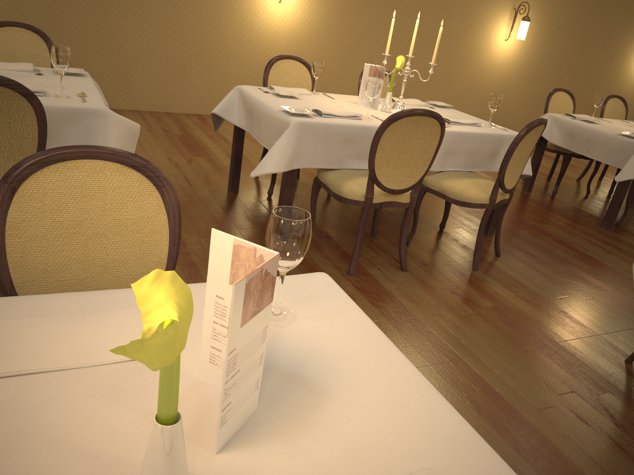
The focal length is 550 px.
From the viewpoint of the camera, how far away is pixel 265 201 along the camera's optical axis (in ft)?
12.8

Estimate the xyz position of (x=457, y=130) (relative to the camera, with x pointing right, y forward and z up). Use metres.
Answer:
(0.89, 3.47, 0.68)

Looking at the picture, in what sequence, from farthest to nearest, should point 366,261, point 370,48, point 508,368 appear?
point 370,48
point 366,261
point 508,368

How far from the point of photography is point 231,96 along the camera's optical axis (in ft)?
12.0

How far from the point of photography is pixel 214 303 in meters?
0.84

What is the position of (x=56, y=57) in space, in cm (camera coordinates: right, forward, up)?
(-118, 247, 81)

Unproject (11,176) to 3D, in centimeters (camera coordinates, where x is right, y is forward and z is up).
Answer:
(-68, 123, 14)

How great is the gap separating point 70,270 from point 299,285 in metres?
0.56

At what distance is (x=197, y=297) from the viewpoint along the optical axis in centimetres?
114

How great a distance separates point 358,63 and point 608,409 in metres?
5.32

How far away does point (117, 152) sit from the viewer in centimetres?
133

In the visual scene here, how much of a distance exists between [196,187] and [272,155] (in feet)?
4.08

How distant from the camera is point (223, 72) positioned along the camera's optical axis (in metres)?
6.07

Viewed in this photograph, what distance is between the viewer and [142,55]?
18.5ft

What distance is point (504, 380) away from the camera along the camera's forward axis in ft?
7.76

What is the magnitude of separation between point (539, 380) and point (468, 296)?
72cm

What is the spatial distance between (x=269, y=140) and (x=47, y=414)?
8.41 ft

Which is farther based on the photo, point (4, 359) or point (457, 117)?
point (457, 117)

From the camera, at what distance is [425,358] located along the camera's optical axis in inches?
95.3

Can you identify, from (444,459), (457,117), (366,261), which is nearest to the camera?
(444,459)

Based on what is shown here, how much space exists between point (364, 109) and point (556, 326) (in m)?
1.78

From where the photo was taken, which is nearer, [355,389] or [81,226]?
[355,389]
